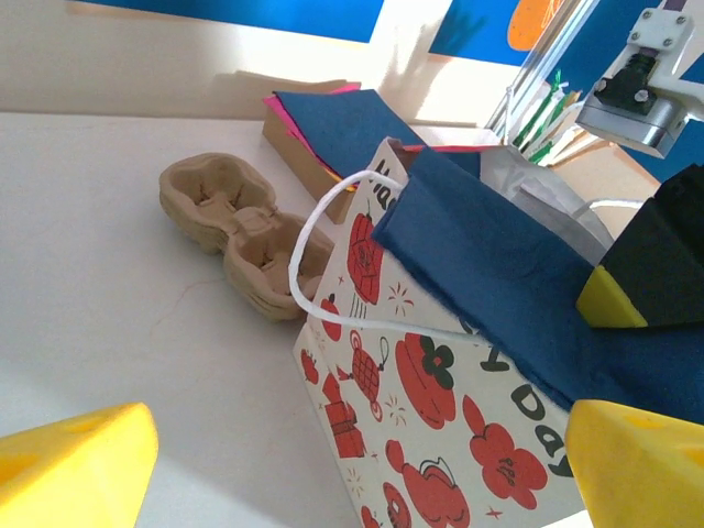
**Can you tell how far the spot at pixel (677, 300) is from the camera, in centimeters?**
18.8 cm.

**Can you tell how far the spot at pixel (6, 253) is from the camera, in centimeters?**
40.2 cm.

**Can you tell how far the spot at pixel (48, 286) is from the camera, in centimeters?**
39.6 cm.

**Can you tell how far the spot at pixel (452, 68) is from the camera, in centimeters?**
81.1 cm.

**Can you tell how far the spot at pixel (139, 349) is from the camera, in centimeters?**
38.8 cm.

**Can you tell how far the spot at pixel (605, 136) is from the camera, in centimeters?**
21.7 cm.

